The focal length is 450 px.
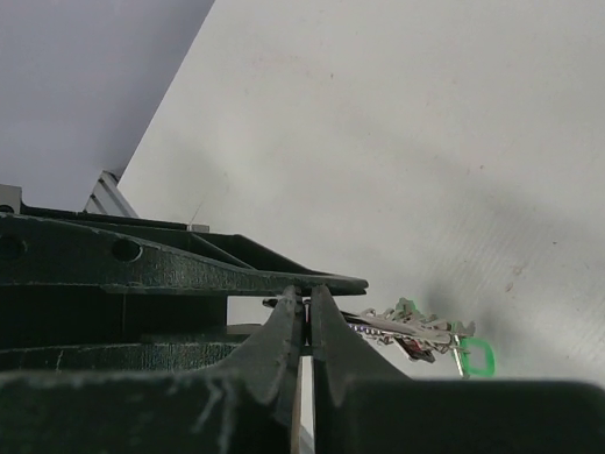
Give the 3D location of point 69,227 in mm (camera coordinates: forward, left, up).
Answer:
(144, 74, 0)

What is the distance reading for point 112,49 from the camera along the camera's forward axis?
0.658m

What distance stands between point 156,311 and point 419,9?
14.45 inches

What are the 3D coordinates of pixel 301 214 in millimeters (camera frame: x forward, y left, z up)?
(437, 0, 11)

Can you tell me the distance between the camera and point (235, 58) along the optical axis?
57.9 centimetres

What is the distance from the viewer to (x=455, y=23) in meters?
0.383

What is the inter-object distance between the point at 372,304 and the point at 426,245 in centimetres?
6.4

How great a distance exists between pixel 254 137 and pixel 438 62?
21.7cm

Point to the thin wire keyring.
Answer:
[458, 356]

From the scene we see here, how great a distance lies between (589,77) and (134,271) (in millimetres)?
315

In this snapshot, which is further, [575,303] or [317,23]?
[317,23]

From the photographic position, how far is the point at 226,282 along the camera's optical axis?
0.150m

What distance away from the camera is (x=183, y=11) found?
0.690m

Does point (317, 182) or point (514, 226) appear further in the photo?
point (317, 182)

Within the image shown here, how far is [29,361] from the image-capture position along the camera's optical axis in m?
0.136

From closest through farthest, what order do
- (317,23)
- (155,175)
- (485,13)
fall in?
(485,13) → (317,23) → (155,175)

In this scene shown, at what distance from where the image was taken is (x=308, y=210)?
1.421 feet

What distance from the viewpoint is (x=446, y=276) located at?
1.082 ft
